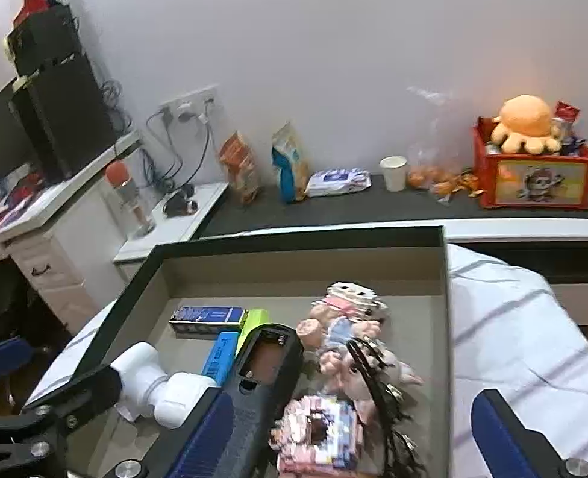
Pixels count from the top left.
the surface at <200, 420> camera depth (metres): 0.092
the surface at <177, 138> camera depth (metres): 1.243
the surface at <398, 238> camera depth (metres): 0.288
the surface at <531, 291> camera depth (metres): 0.262
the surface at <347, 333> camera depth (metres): 0.229
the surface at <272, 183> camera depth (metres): 1.272
